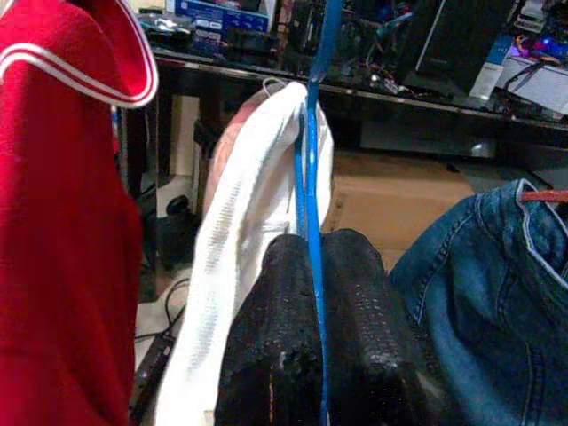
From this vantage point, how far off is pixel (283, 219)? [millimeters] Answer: 147 millimeters
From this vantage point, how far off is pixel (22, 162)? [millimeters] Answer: 168 millimeters
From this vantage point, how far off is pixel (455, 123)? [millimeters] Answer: 902 millimeters
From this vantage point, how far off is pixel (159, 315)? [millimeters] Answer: 1047 millimeters
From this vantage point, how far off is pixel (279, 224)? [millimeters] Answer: 147 millimeters
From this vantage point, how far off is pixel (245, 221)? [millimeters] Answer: 135 millimeters
